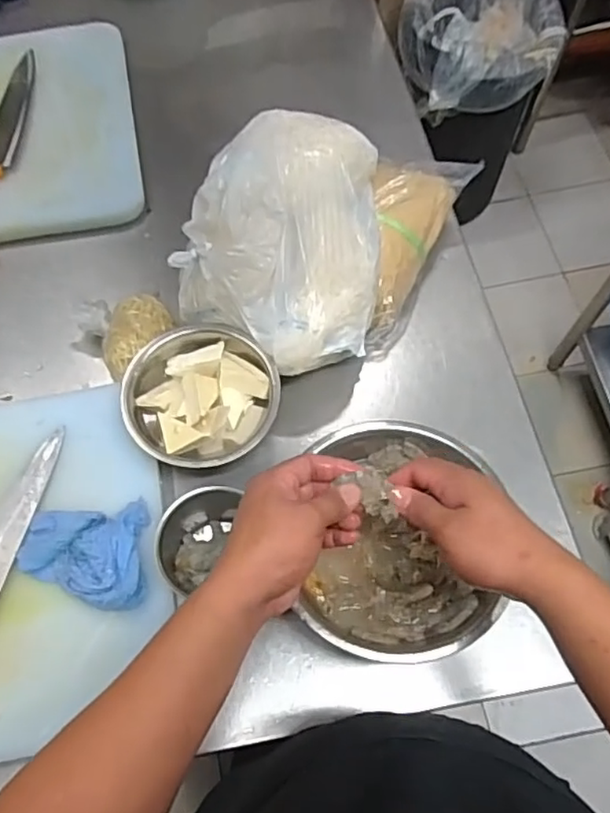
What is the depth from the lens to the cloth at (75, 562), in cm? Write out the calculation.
Opposite edges: (16, 557), (142, 557)
Real span across the line of sight ≈ 13.2 cm
Span in the image = 142 − 16 = 126 px
Focal length ≈ 630 px
Distance from the camera = focal length × real span / span in the image = 630 × 13.2 / 126 = 66.0 cm
